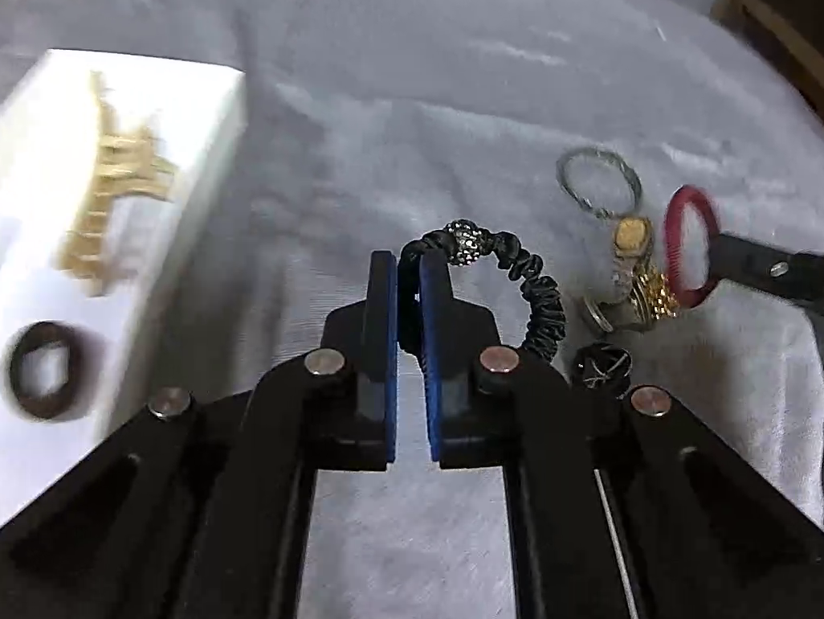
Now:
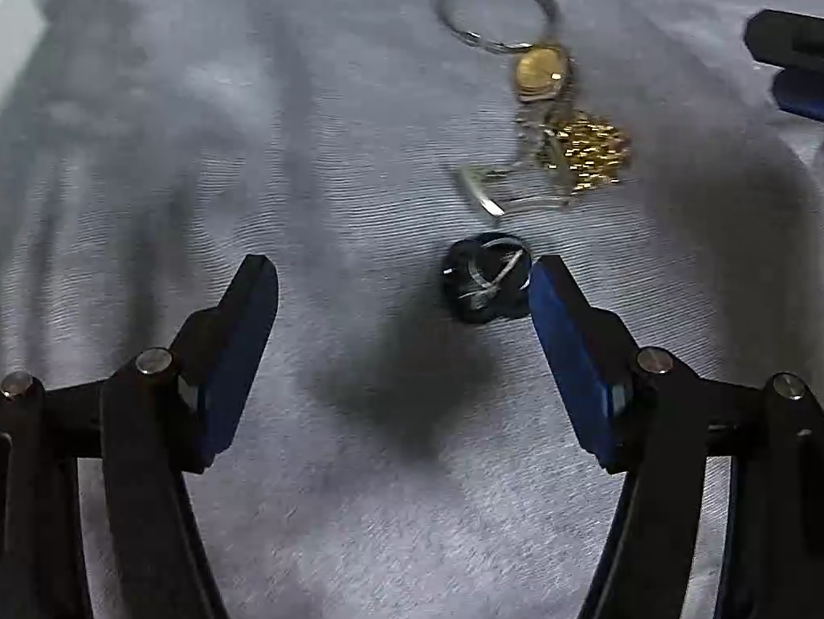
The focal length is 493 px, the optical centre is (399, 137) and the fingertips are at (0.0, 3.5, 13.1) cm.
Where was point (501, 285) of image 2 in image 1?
[611, 375]
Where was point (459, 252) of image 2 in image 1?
[585, 353]
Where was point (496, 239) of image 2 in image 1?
[606, 348]
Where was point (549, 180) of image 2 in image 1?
[635, 311]
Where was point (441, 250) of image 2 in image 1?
[570, 353]
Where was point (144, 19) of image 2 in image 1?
[328, 139]
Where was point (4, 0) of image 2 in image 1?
[230, 104]
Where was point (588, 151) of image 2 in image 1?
[659, 293]
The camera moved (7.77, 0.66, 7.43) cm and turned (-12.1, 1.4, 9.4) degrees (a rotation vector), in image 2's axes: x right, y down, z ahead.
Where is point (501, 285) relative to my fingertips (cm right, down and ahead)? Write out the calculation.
Same point in image 1: (611, 375)
Lens distortion: too large to triangulate
Estimated depth ≈ 14.7 cm
Right of the camera ≈ 3.2 cm
Down from the camera ≈ 4.6 cm
Offset = (right, down, depth) - fingertips = (3.2, 4.6, 14.7) - (0.0, 3.5, 13.1) = (3.2, 1.1, 1.6) cm
Between the fingers? maybe
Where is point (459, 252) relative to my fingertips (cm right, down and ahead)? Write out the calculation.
Same point in image 1: (585, 353)
Lens distortion: too large to triangulate
Estimated depth ≈ 15.6 cm
Right of the camera = (x - centre x) · depth / focal length = (459 - 399) · 15.6 / 493 = 1.9 cm
Down from the camera = (y - centre y) · depth / focal length = (252 - 137) · 15.6 / 493 = 3.6 cm
Offset = (right, down, depth) - fingertips = (1.9, 3.6, 15.6) - (0.0, 3.5, 13.1) = (1.9, 0.1, 2.5) cm
Between the fingers? no
